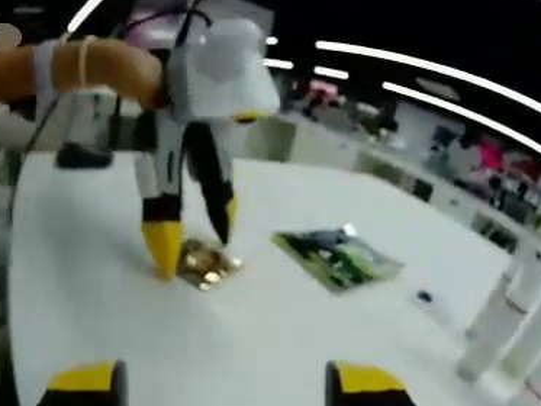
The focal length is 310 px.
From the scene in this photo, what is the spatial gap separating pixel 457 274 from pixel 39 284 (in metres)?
0.60

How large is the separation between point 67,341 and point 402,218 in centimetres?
71.7

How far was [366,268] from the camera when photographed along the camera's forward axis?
1.216ft

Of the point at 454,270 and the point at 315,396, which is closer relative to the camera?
the point at 315,396

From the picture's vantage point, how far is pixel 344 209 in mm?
596

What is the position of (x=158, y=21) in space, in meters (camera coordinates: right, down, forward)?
(-0.297, -0.534, 0.729)

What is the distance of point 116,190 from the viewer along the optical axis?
0.37m

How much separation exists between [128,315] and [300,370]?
0.406 feet

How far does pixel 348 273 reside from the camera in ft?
1.13

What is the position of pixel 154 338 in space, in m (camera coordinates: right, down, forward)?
(-0.072, 0.085, 0.169)

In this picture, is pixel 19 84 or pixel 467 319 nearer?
pixel 19 84

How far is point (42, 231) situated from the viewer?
0.754 ft

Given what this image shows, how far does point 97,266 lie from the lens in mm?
216

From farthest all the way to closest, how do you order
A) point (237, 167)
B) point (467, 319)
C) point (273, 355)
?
1. point (237, 167)
2. point (467, 319)
3. point (273, 355)

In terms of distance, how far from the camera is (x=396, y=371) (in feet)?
0.69

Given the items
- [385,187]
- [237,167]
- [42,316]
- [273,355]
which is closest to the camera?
[42,316]

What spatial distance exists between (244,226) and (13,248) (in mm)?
274

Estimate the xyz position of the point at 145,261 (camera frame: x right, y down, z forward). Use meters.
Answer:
(-0.107, 0.050, 0.246)

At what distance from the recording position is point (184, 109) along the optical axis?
210 mm

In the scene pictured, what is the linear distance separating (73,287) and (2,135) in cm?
156.4

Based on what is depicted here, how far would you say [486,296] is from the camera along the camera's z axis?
1.408 feet

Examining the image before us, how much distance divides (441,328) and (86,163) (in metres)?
0.55

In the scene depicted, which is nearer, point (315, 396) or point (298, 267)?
point (315, 396)
